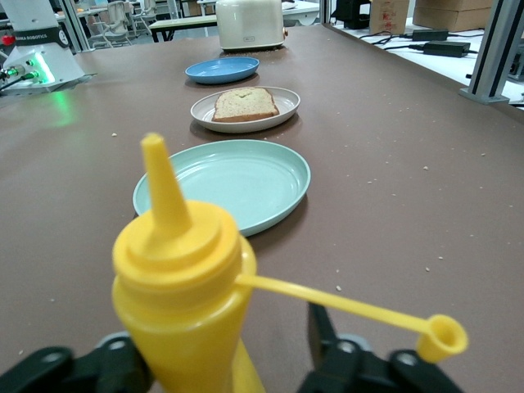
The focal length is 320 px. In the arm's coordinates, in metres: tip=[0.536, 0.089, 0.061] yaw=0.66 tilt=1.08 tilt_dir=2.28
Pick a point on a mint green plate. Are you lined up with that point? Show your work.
Mint green plate: at (259, 179)
Spot straight below the gripper: (256, 373)
Gap right in the picture ≈ 0.004 m
Gap up in the picture ≈ 0.231 m
Picture right, in the arm's axes = (cos(yaw), sin(yaw)) = (cos(0.66), sin(0.66)) = (0.790, 0.613)
Picture up, in the arm's axes = (-sin(yaw), cos(yaw)) = (-0.613, 0.790)
Move = gap right × picture right + gap up × picture up = 0.004 × (0.790, 0.613) + 0.231 × (-0.613, 0.790) = (-0.138, 0.185) m
Target = tip + move = (0.536, 0.089) + (-0.138, 0.185) = (0.398, 0.274) m
Length of the move = √((-0.138)² + 0.185²) = 0.231 m
Lined up (within 0.02 m)? 0.231 ≥ 0.02, so no
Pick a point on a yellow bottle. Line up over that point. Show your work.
Yellow bottle: at (181, 255)
Spot straight below the gripper: (256, 373)
Gap right in the picture ≈ -0.002 m
Gap up in the picture ≈ -0.042 m (as if seen from straight overhead; perspective puts the point's pixel above the landing spot)
Picture right, in the arm's axes = (cos(yaw), sin(yaw)) = (cos(0.66), sin(0.66)) = (0.790, 0.613)
Picture up, in the arm's axes = (-sin(yaw), cos(yaw)) = (-0.613, 0.790)
Move = gap right × picture right + gap up × picture up = -0.002 × (0.790, 0.613) + (-0.042) × (-0.613, 0.790) = (0.024, -0.034) m
Target = tip + move = (0.536, 0.089) + (0.024, -0.034) = (0.560, 0.055) m
Length of the move = √(0.024² + (-0.034)²) = 0.042 m
Lined up before moving (within 0.02 m)? 0.042 ≥ 0.02, so no
